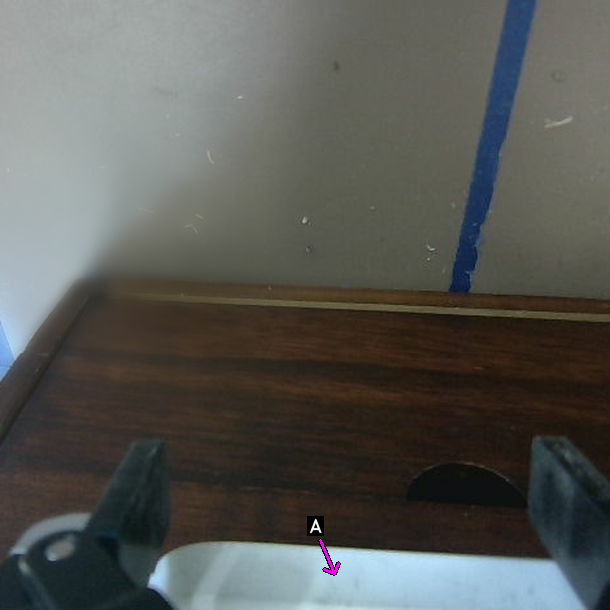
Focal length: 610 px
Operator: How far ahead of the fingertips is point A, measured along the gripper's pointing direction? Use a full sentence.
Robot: Counting only the direction the gripper points, point A is ahead of the jaw tips by 1.1 in.
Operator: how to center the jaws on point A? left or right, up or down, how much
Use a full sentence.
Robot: Depth aside, aligning with point A needs a move of 0.1 in left and 2.3 in down.
